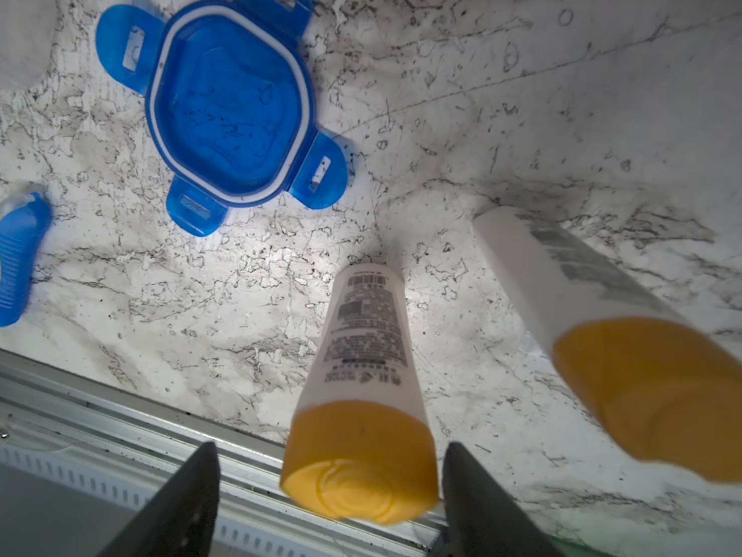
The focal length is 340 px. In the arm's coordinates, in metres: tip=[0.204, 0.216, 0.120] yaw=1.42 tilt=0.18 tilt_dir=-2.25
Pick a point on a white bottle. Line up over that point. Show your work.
White bottle: at (358, 336)
Spot straight below the gripper: (335, 465)
Error right in the picture: about 0.002 m
Error up in the picture: about 0.015 m
Picture right, in the arm's axes = (cos(yaw), sin(yaw)) = (cos(1.42), sin(1.42)) = (0.150, 0.989)
Picture up, in the arm's axes = (-sin(yaw), cos(yaw)) = (-0.989, 0.150)
Move = error right * picture right + error up * picture up = 0.002 * (0.150, 0.989) + 0.015 * (-0.989, 0.150) = (-0.015, 0.004) m
New position = tip + move = (0.204, 0.216) + (-0.015, 0.004) = (0.189, 0.220) m
Distance to move = sqrt((-0.015)^2 + 0.004^2) = 0.016 m
Lined up to begin with (within 0.02 m)? 0.016 < 0.02, so yes
